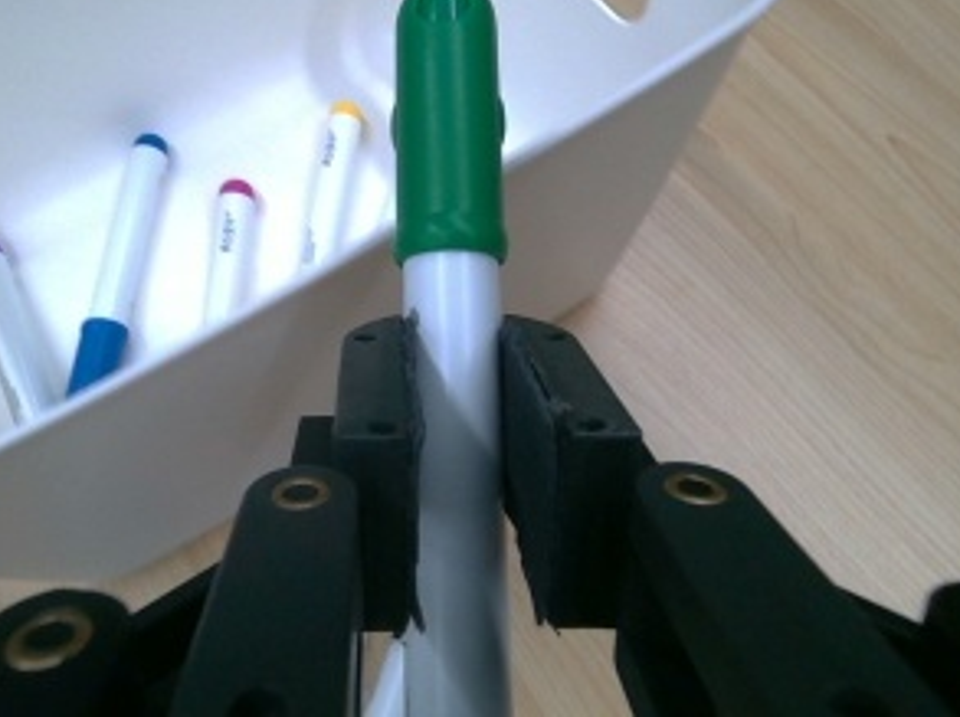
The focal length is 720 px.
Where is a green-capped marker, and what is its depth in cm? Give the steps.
Location: (450, 129)
Endpoints: (394, 120), (502, 117)
Span in pixels = sqrt((502 - 394)^2 + (120 - 117)^2) = 108 px
Real span: about 1.6 cm
Depth = focal length * real span / span in pixels = 720 * 1.6 / 108 = 10.7 cm
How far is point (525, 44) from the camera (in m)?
0.267
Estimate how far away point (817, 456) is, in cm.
25.3
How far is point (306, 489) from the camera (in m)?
0.072
